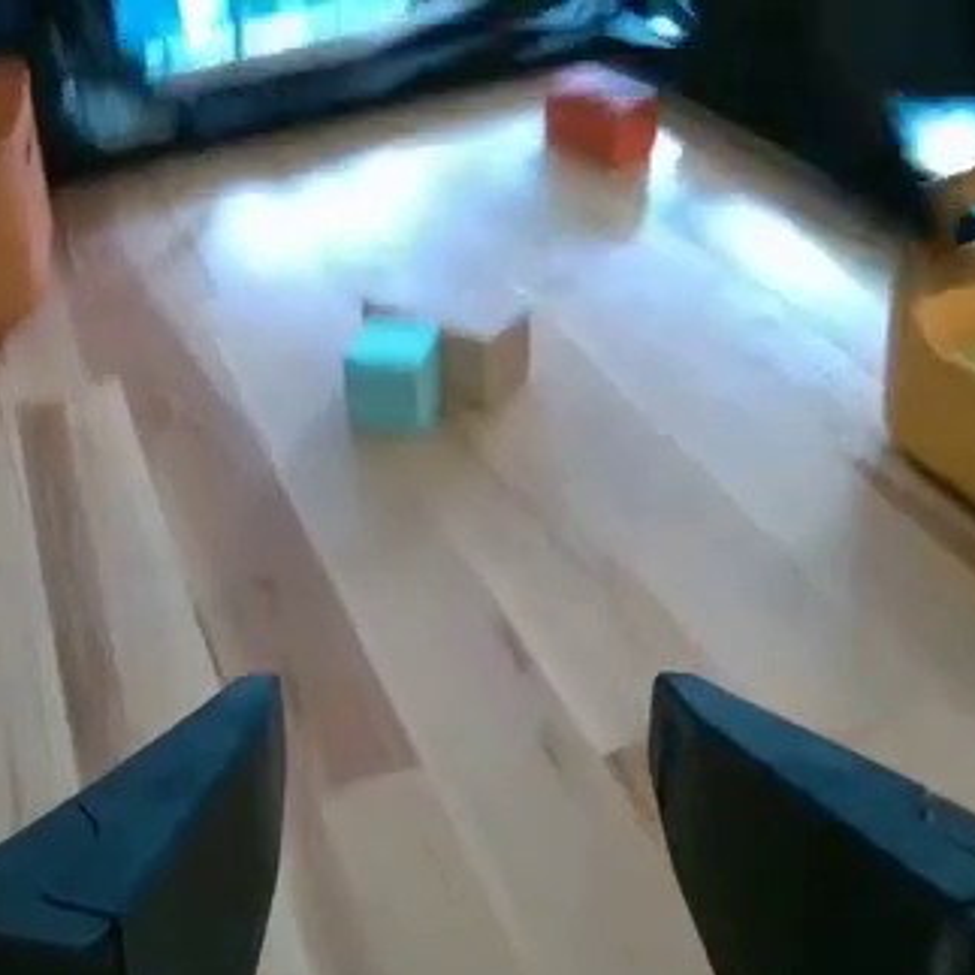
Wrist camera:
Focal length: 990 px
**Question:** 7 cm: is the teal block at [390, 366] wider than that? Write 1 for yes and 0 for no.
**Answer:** 0

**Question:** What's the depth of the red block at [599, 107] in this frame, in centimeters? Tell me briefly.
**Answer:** Close to 51.2 cm.

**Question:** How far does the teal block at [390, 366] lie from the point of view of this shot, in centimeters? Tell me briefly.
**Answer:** Depth: 35.0 cm.

